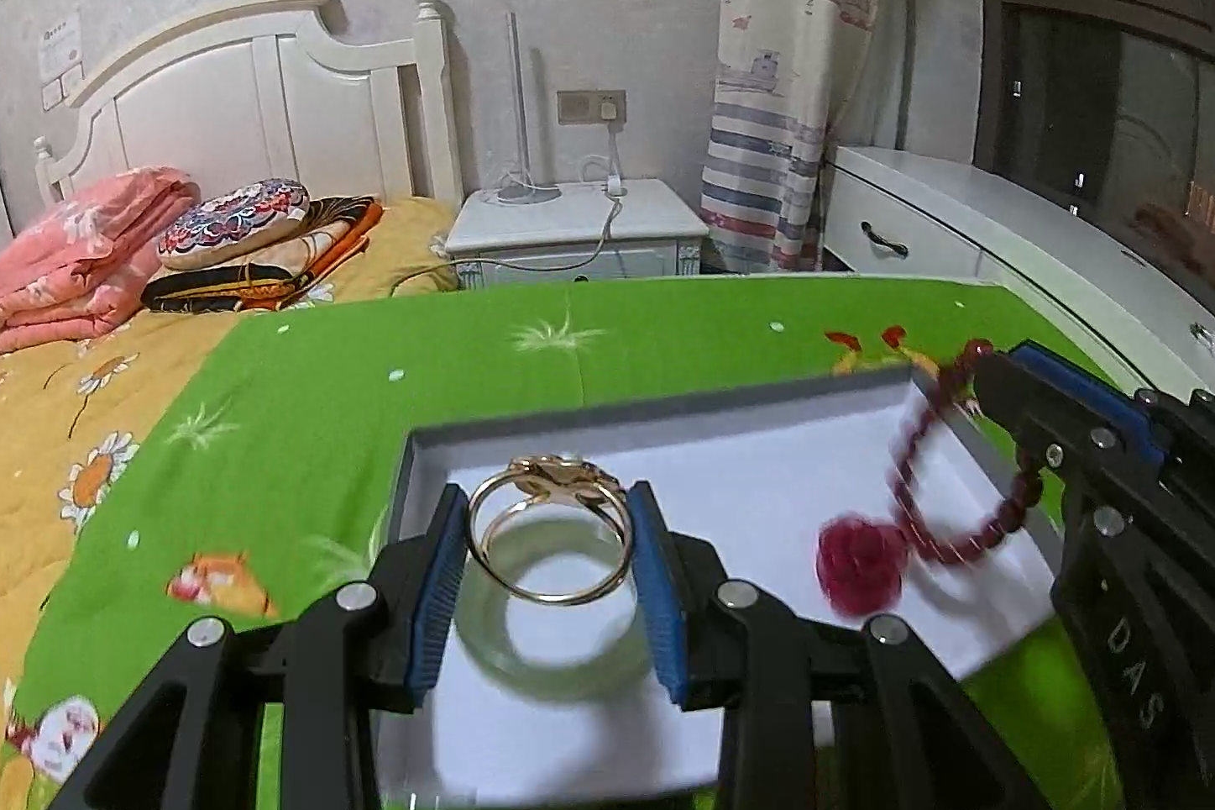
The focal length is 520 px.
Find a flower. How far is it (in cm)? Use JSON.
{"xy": [118, 449], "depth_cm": 52.0}
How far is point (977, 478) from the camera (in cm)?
20.0
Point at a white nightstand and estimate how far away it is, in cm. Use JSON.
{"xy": [659, 234], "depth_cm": 97.6}
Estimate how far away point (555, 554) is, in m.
0.21
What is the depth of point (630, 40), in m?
1.10
